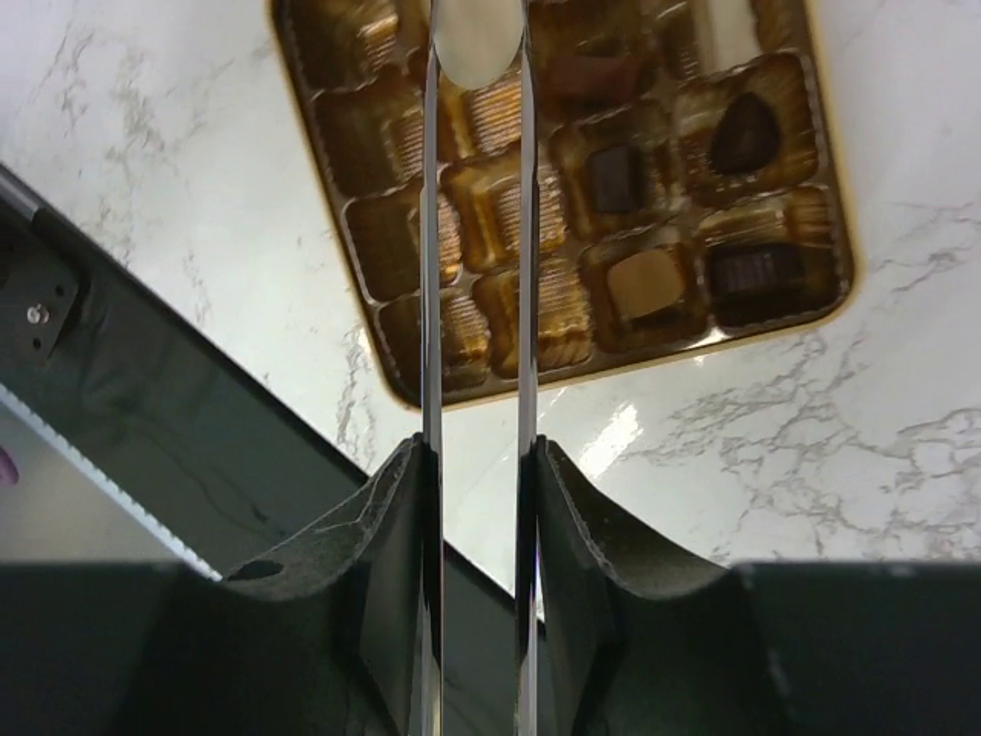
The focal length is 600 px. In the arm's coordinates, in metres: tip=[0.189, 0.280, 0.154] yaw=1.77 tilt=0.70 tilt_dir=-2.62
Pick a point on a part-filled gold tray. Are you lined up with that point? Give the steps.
Part-filled gold tray: at (696, 230)
Where the gripper would land if lowered straight down: (540, 378)
Error right in the image ≈ 0.056 m
Error up in the image ≈ 0.056 m
Image right, in the arm's axes = (cos(yaw), sin(yaw)) = (cos(1.77), sin(1.77)) = (-0.198, 0.980)
Image up, in the arm's axes = (-sin(yaw), cos(yaw)) = (-0.980, -0.198)
Move = error right × image right + error up × image up = 0.056 × (-0.198, 0.980) + 0.056 × (-0.980, -0.198) = (-0.066, 0.044) m
Target = tip + move = (0.189, 0.280) + (-0.066, 0.044) = (0.123, 0.324) m
Distance to move = √((-0.066)² + 0.044²) = 0.079 m
Lined up (within 0.02 m)? 0.079 ≥ 0.02, so no
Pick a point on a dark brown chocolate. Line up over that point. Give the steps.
Dark brown chocolate: at (747, 134)
Where the gripper would land if lowered straight down: (540, 378)
Error right in the image ≈ 0.071 m
Error up in the image ≈ 0.090 m
Image right, in the arm's axes = (cos(yaw), sin(yaw)) = (cos(1.77), sin(1.77)) = (-0.198, 0.980)
Image up, in the arm's axes = (-sin(yaw), cos(yaw)) = (-0.980, -0.198)
Move = error right × image right + error up × image up = 0.071 × (-0.198, 0.980) + 0.090 × (-0.980, -0.198) = (-0.102, 0.052) m
Target = tip + move = (0.189, 0.280) + (-0.102, 0.052) = (0.087, 0.332) m
Distance to move = √((-0.102)² + 0.052²) = 0.114 m
Lined up before moving (within 0.02 m)? 0.114 ≥ 0.02, so no
